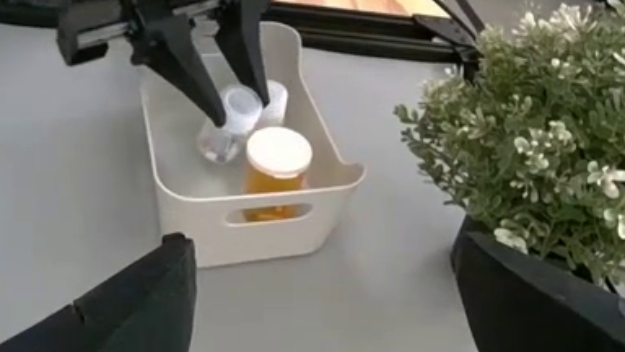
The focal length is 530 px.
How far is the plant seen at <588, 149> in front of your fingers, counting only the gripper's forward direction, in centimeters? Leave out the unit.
16.3
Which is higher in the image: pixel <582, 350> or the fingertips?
the fingertips
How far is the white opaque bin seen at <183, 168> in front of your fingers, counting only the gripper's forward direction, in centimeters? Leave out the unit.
30.3
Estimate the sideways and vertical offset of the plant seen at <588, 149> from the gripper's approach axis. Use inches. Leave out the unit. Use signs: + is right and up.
(5.7, -1.2)
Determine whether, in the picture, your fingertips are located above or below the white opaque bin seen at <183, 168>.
below
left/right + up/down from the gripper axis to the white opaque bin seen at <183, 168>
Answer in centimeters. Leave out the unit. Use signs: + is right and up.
(-9.6, -9.2)
